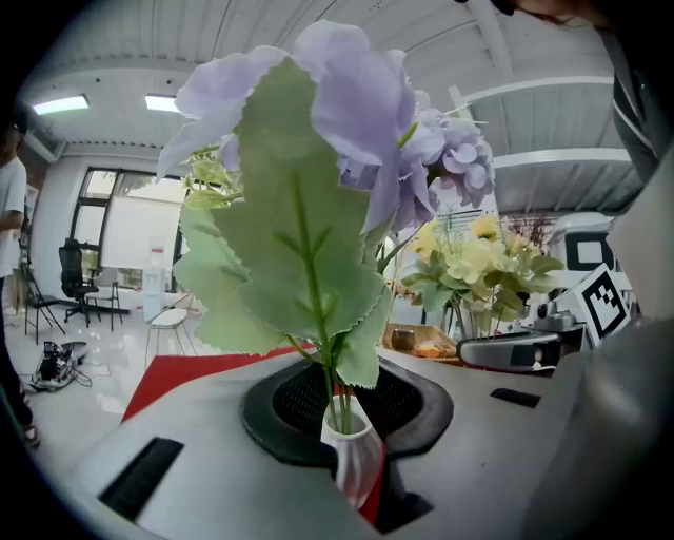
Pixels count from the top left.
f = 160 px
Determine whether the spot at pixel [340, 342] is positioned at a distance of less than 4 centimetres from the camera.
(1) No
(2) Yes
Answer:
(1) No
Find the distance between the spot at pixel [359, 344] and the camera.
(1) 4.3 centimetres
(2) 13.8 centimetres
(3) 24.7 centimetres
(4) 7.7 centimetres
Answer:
(4) 7.7 centimetres
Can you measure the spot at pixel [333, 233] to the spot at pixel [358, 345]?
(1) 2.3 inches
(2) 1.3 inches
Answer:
(1) 2.3 inches
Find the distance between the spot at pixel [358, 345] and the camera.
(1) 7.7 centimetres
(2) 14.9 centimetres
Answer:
(1) 7.7 centimetres
